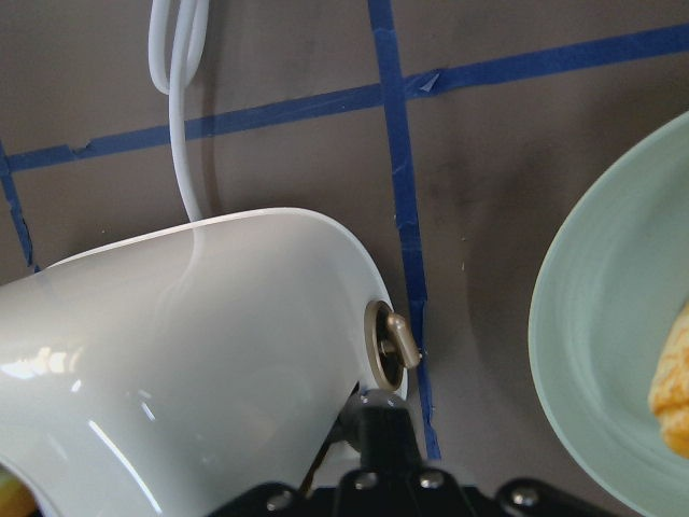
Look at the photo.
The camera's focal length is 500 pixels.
**Question:** Check whether the distance from the camera to the spot at pixel (x=370, y=85) is below 9.7 centimetres. (Y/N)
**Answer:** N.

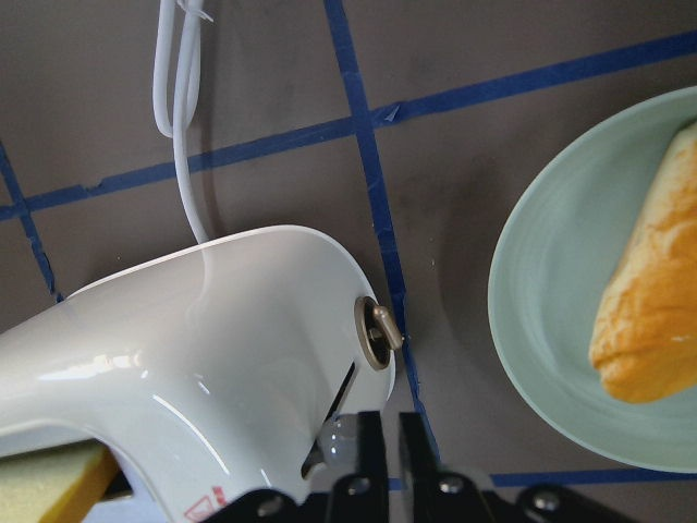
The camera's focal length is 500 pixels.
**Question:** Check whether the distance from the camera to the lever at (x=337, y=437) is below 41 centimetres. (Y/N)
**Answer:** Y.

